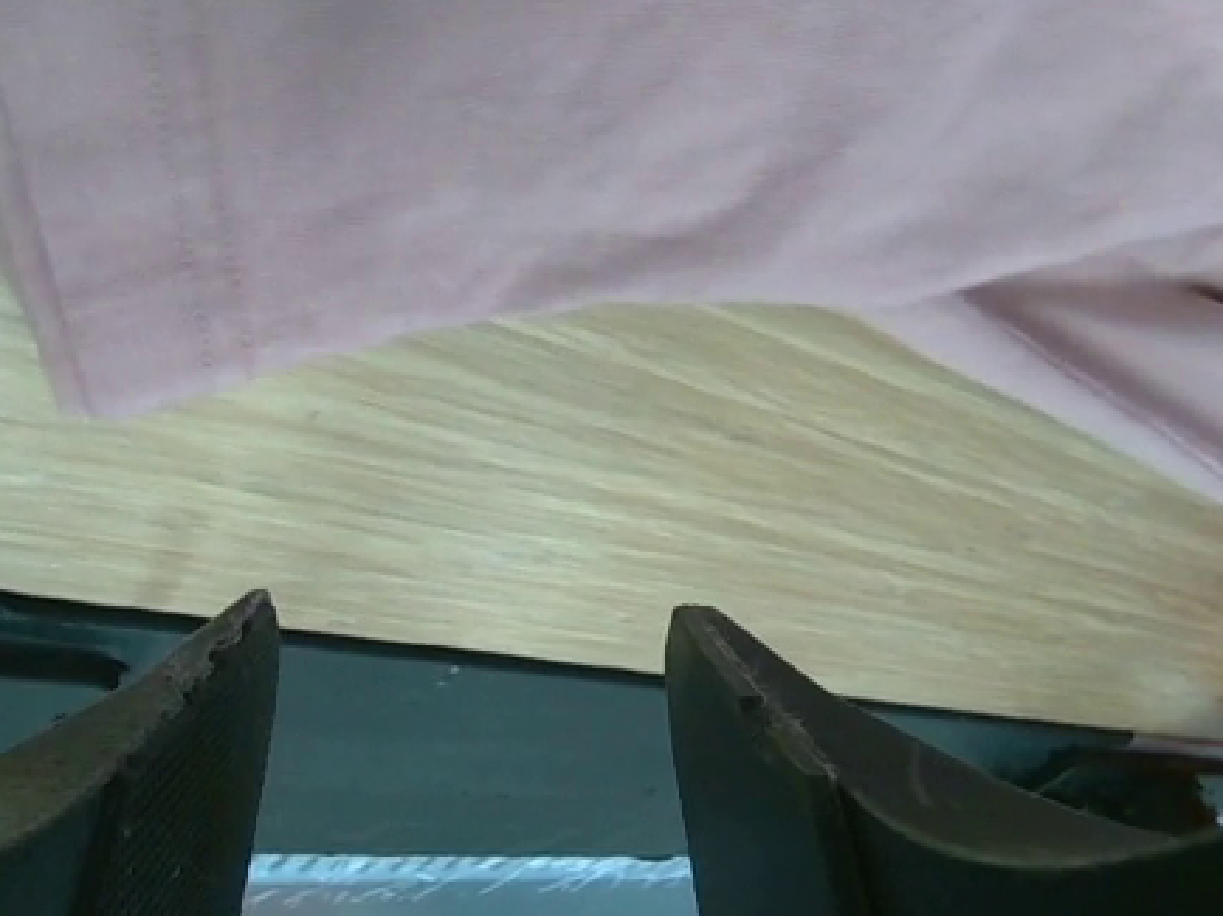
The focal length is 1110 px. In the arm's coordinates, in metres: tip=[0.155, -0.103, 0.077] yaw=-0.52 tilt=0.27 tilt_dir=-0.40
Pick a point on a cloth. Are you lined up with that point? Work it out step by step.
Cloth: pixel (1029, 88)
Spot straight below the gripper: (374, 297)
Offset right in the image ≈ 0.120 m
Offset up in the image ≈ 0.025 m
Image right, in the arm's axes = (cos(yaw), sin(yaw)) = (cos(-0.52), sin(-0.52)) = (0.868, -0.497)
Image up, in the arm's axes = (-sin(yaw), cos(yaw)) = (0.497, 0.868)
Move = offset right × image right + offset up × image up = 0.120 × (0.868, -0.497) + 0.025 × (0.497, 0.868) = (0.117, -0.038) m
Goal = tip + move = (0.155, -0.103) + (0.117, -0.038) = (0.272, -0.141) m
Distance to move = √(0.117² + (-0.038)²) = 0.123 m
Lined up (within 0.02 m)? 0.123 ≥ 0.02, so no
